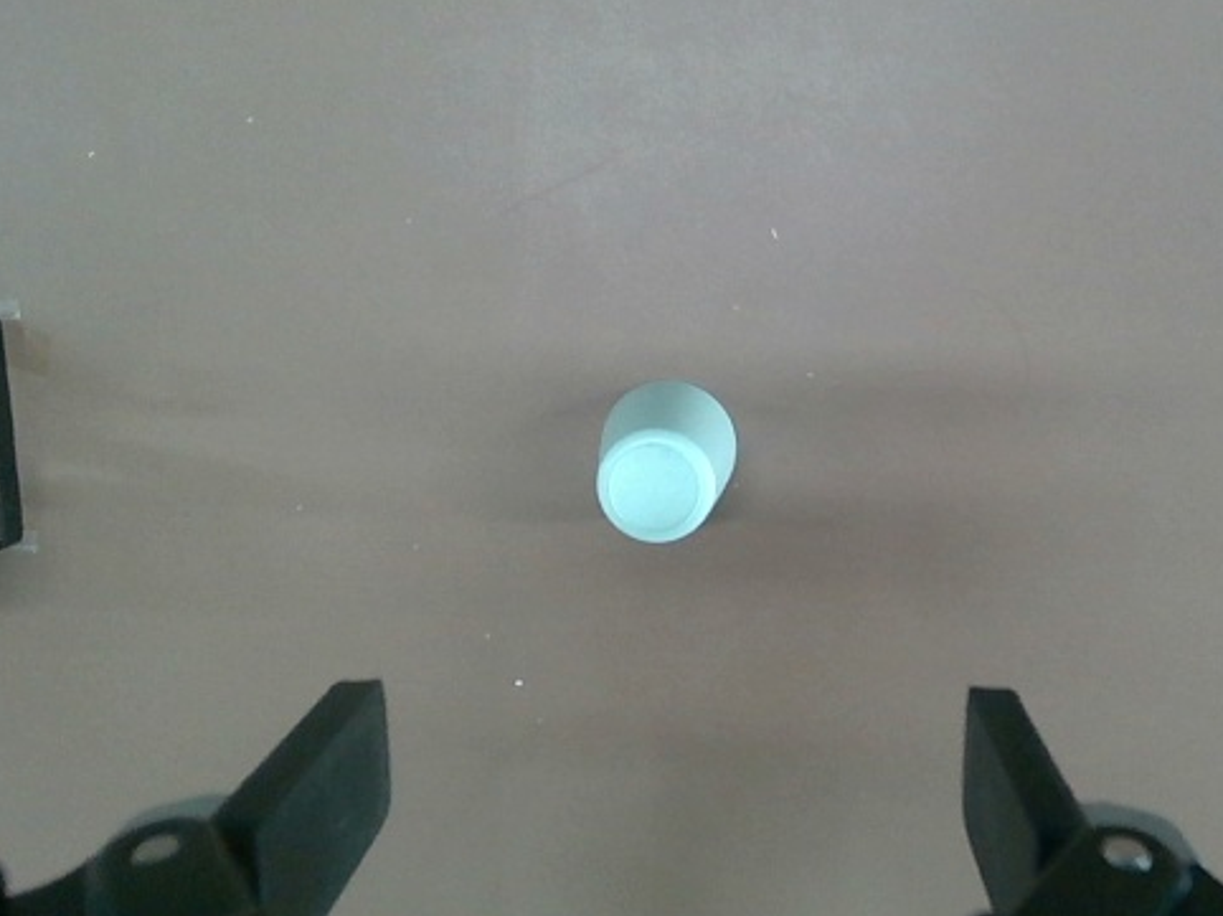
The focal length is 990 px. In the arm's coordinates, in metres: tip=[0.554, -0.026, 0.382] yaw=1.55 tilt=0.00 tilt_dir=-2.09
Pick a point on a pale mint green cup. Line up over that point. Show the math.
Pale mint green cup: at (671, 432)
Where the gripper would land: (728, 382)
Gap right in the picture ≈ -0.026 m
Gap up in the picture ≈ -0.012 m
Picture right, in the arm's axes = (cos(yaw), sin(yaw)) = (cos(1.55), sin(1.55)) = (0.021, 1.000)
Picture up, in the arm's axes = (-sin(yaw), cos(yaw)) = (-1.000, 0.021)
Move = gap right × picture right + gap up × picture up = -0.026 × (0.021, 1.000) + (-0.012) × (-1.000, 0.021) = (0.011, -0.026) m
New position = tip + move = (0.554, -0.026) + (0.011, -0.026) = (0.565, -0.052) m
Distance to move = √(0.011² + (-0.026)²) = 0.028 m
Lined up before moving (within 0.02 m)? 0.028 ≥ 0.02, so no
